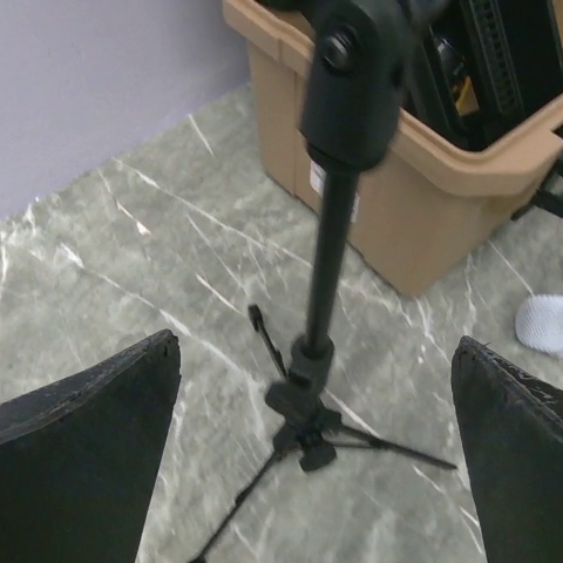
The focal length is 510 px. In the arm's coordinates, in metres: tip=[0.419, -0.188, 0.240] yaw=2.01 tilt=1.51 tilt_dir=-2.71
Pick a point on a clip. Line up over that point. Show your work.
Clip: at (354, 81)
Going straight down, the gripper lands at: (305, 509)
Gap right in the image ≈ 0.004 m
Gap up in the image ≈ 0.019 m
Image right, in the arm's axes = (cos(yaw), sin(yaw)) = (cos(2.01), sin(2.01)) = (-0.425, 0.905)
Image up, in the arm's axes = (-sin(yaw), cos(yaw)) = (-0.905, -0.425)
Move = gap right × image right + gap up × image up = 0.004 × (-0.425, 0.905) + 0.019 × (-0.905, -0.425) = (-0.019, -0.004) m
New position = tip + move = (0.419, -0.188) + (-0.019, -0.004) = (0.400, -0.192) m
Length of the move = √((-0.019)² + (-0.004)²) = 0.019 m
Lined up to begin with (within 0.02 m)? 0.019 < 0.02, so yes
